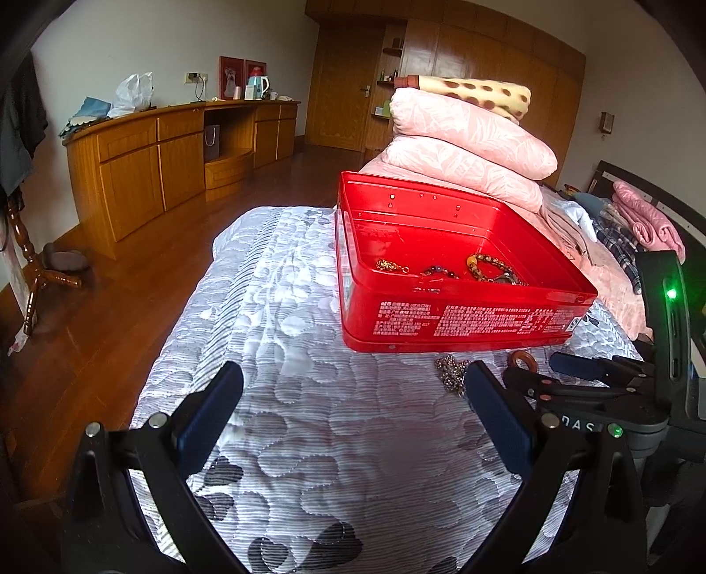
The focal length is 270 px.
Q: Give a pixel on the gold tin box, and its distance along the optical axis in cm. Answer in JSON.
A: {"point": null, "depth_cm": null}
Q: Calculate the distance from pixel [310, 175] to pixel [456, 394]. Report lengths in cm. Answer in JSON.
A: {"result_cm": 244.5}
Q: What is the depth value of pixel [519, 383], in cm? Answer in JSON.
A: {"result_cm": 15.9}
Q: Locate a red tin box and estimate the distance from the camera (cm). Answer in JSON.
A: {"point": [468, 318], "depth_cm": 17.8}
